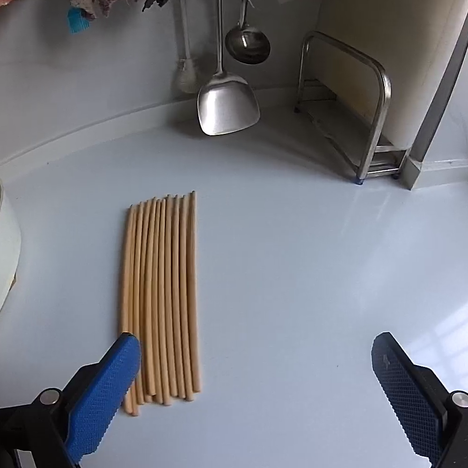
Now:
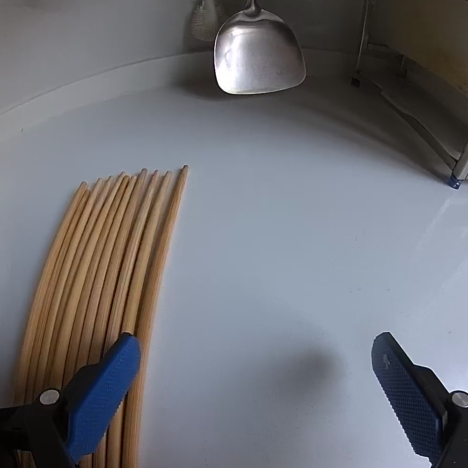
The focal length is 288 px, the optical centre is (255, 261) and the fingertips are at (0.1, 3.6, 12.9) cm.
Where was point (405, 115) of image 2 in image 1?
[326, 137]
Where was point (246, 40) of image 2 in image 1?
[219, 96]
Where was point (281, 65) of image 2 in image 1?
[243, 112]
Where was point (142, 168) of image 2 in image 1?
[166, 194]
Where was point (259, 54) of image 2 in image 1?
[227, 106]
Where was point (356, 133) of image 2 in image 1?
[294, 155]
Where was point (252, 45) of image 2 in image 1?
[223, 100]
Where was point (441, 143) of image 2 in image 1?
[348, 156]
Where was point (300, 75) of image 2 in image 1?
[256, 117]
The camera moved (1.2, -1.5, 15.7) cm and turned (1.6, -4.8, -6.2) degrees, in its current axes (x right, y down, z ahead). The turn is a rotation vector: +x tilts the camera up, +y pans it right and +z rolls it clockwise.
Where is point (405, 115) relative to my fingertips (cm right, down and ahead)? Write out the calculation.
Same point in image 1: (326, 137)
Lens distortion: too large to triangulate
Estimated depth ≈ 22.9 cm
Right of the camera ≈ 14.8 cm
Down from the camera ≈ -14.4 cm
Offset = (right, down, depth) - fingertips = (14.8, -14.4, 22.9) - (0.1, 3.6, 12.9) = (14.7, -18.0, 10.0) cm
Would closing now pinch that exact spot? no
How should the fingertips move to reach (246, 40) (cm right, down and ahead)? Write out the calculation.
Same point in image 1: (219, 96)
Lens distortion: too large to triangulate
Estimated depth ≈ 21.8 cm
Right of the camera ≈ -0.8 cm
Down from the camera ≈ -21.5 cm
Offset = (right, down, depth) - fingertips = (-0.8, -21.5, 21.8) - (0.1, 3.6, 12.9) = (-0.9, -25.1, 8.9) cm
Would closing now pinch that exact spot? no
